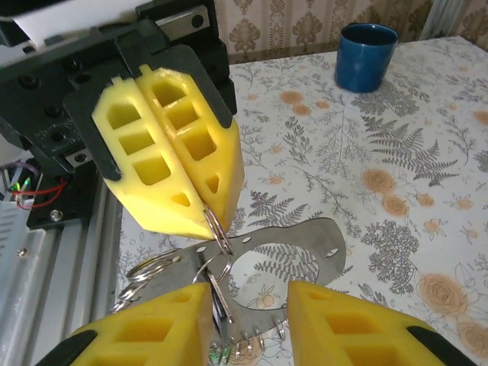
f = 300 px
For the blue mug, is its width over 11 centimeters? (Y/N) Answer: N.
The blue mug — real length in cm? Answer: 11.7
